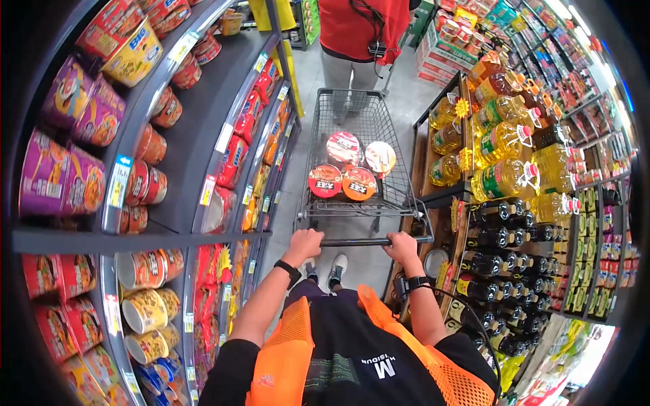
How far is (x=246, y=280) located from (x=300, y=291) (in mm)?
424

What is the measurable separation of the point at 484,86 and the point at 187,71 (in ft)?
4.170

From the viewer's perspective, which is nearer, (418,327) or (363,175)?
(418,327)

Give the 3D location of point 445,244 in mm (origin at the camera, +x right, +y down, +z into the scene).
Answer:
(674, 243, 1039)

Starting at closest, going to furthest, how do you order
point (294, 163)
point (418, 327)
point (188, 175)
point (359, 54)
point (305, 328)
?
point (305, 328) → point (418, 327) → point (188, 175) → point (359, 54) → point (294, 163)

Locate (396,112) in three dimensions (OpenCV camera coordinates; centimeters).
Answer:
(61.7, -81.1, 169.1)

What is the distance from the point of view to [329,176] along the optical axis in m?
0.871

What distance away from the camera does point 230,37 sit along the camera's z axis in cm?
61.8

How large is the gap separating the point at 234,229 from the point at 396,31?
119.8 centimetres

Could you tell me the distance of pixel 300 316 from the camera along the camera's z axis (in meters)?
0.444

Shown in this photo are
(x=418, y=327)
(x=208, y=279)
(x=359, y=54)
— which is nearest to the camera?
(x=418, y=327)

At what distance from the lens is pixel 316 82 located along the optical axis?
5.635 ft

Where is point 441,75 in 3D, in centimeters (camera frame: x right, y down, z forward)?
(111.0, -124.1, 152.5)

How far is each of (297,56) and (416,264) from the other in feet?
7.207

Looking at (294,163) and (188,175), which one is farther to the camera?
(294,163)

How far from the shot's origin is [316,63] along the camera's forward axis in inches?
65.18

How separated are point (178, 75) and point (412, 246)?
1003 mm

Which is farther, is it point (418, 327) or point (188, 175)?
point (188, 175)

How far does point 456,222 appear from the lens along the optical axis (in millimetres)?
800

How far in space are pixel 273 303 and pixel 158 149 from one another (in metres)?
0.603

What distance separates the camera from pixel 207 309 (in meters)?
0.690

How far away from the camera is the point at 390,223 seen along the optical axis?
1571mm

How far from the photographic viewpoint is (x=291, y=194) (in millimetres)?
1627
